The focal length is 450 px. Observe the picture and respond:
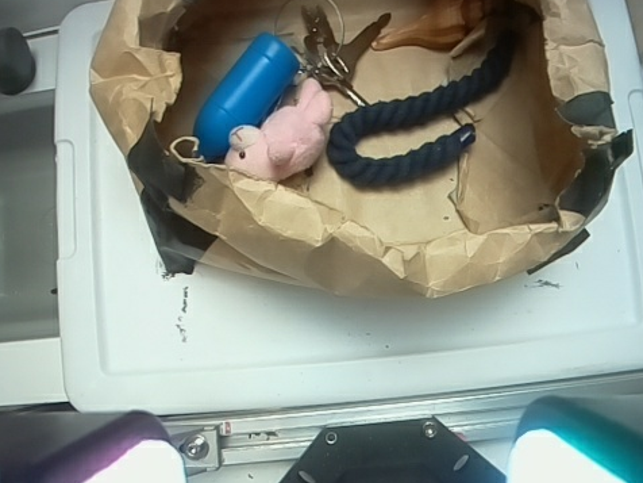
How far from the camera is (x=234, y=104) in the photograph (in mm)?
271

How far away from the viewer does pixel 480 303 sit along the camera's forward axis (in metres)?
0.28

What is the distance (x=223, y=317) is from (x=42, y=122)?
19.4cm

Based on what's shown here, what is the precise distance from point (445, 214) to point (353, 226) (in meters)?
0.13

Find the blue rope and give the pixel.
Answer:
[412, 165]

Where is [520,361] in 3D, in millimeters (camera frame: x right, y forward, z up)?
(125, 269, -75)

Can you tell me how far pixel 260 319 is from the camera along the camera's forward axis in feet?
0.93

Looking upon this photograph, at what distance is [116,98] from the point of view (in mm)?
213

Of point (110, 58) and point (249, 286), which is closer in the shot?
point (110, 58)

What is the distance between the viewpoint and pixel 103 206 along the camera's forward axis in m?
0.30

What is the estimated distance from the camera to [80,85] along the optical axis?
1.039 ft

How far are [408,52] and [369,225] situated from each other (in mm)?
123

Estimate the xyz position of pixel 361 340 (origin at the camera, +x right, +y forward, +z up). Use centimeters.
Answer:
(2.5, 27.7, -6.2)

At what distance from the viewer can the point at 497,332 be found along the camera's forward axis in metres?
0.27

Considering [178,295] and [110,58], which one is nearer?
[110,58]

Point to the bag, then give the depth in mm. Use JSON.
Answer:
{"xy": [368, 242], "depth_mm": 179}

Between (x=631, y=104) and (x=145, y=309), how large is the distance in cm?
35.6

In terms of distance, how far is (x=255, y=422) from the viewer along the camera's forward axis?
271mm
